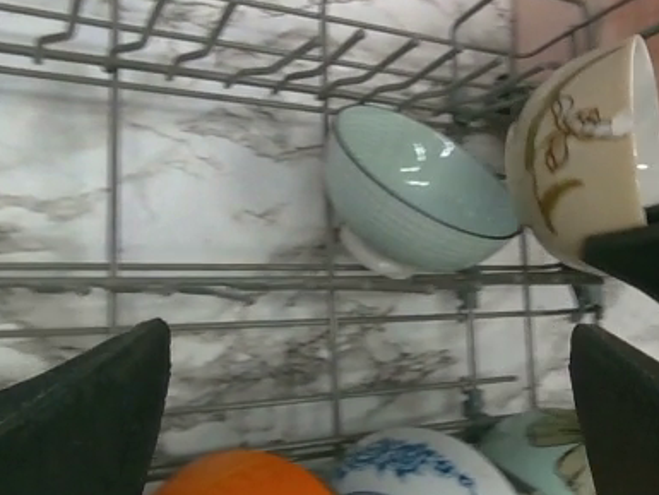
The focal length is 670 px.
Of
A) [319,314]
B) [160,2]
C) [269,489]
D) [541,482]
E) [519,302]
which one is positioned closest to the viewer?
[269,489]

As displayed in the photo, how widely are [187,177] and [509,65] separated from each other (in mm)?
246

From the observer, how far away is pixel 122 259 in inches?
14.09

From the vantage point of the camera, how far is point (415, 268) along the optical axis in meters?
0.34

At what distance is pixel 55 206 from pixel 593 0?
0.32 m

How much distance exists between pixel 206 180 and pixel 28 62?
4.11 inches

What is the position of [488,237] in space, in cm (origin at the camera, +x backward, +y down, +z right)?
(-31.5, -0.5, 7.6)

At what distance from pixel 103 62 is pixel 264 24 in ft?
0.33

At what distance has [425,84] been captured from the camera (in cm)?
45.6

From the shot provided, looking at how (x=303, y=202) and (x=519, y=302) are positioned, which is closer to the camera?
(x=303, y=202)

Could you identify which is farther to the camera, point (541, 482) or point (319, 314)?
point (319, 314)

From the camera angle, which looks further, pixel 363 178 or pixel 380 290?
pixel 380 290

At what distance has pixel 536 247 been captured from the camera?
46.3 centimetres

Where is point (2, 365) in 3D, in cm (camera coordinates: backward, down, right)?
(-32.8, 5.5, -15.2)

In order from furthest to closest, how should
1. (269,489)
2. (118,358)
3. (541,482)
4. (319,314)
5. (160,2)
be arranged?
1. (319,314)
2. (160,2)
3. (541,482)
4. (269,489)
5. (118,358)

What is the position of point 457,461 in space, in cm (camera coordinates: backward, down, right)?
(-29.3, 9.5, 5.7)

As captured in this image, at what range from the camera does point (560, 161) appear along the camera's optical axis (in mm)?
284

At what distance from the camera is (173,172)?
0.38 meters

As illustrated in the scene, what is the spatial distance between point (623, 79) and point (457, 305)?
0.671ft

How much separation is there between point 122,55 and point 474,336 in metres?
0.27

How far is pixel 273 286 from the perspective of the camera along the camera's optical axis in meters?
0.39

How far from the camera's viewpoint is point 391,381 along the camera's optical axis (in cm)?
40.9

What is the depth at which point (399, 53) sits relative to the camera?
0.44 metres
